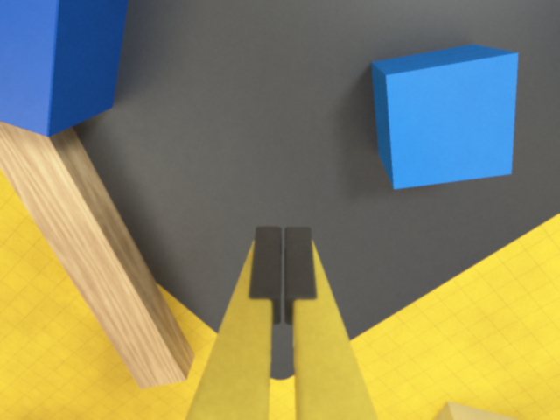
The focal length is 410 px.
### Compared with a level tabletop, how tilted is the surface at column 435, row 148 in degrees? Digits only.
0

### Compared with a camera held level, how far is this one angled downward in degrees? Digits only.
64

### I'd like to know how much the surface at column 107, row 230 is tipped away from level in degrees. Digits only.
89

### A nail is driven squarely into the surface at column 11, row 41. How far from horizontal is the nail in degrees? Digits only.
90

